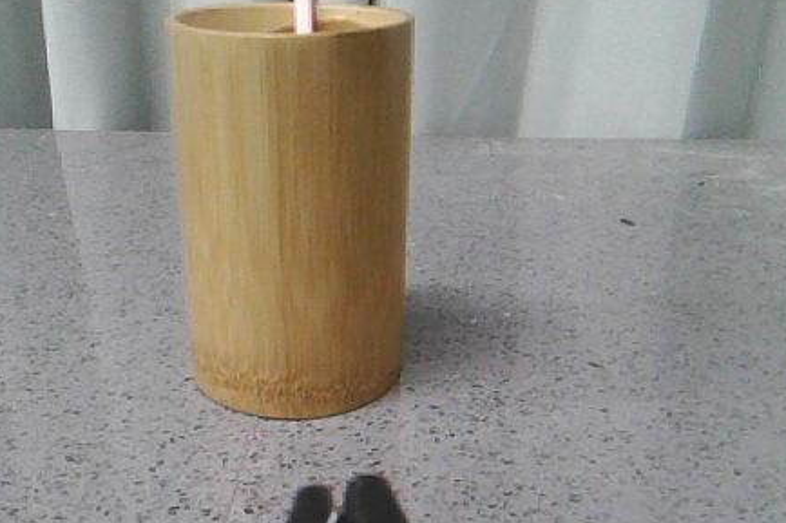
estimated width of the bamboo cylinder: 0.074 m
depth reading for the bamboo cylinder: 0.260 m
the bamboo cylinder tip-to-tip length: 0.147 m
